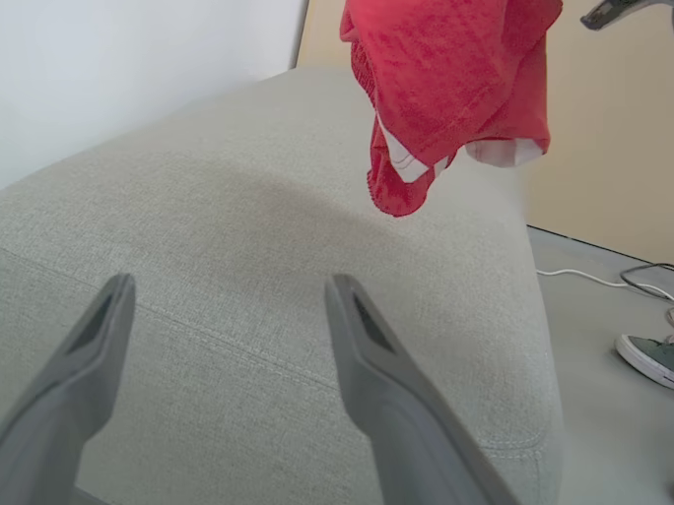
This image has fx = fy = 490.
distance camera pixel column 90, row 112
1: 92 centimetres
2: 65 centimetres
2
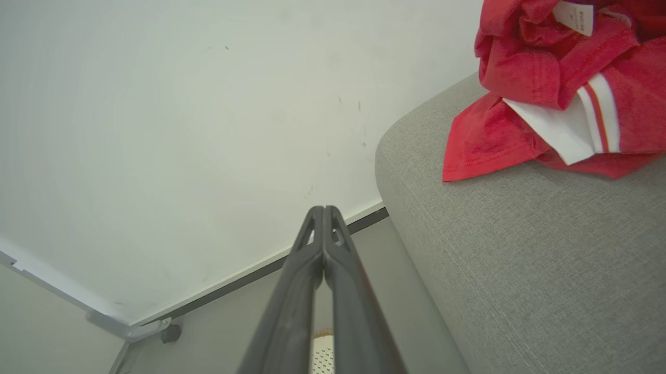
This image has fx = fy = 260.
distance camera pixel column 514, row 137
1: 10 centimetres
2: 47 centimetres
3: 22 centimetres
3
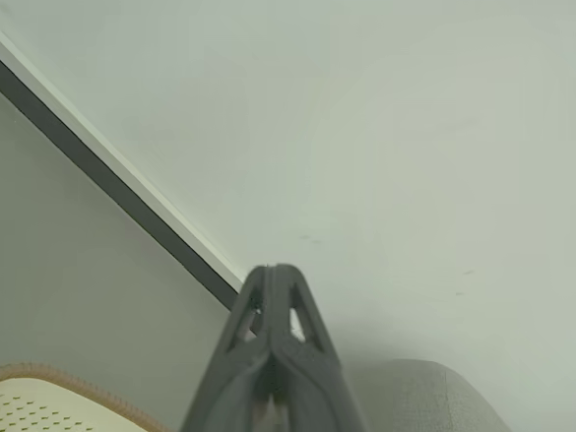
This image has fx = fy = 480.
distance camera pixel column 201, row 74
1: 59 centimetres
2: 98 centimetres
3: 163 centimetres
1
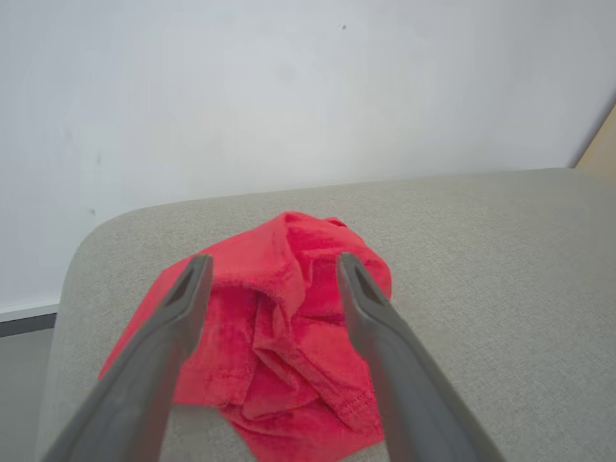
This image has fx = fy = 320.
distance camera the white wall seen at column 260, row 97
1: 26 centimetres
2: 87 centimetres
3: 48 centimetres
3
